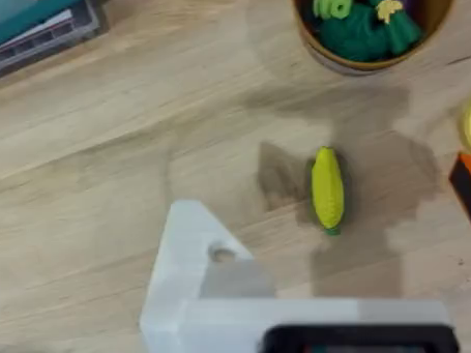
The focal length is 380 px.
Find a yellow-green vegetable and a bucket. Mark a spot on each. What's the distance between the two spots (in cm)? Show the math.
Yellow-green vegetable: pixel (328, 187), depth: about 40.2 cm
Bucket: pixel (373, 22), depth: about 37.1 cm
Gap in the image plane: about 16.9 cm
Depth gap = 40.2 - 37.1 = 3.1 cm
Total distance = sqrt(gap in the image plane^2 + depth gap^2) = sqrt(16.9^2 + 3.1^2) = 17.2 cm
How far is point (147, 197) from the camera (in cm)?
45.0
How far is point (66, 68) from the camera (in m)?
0.470
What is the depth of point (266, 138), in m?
0.439
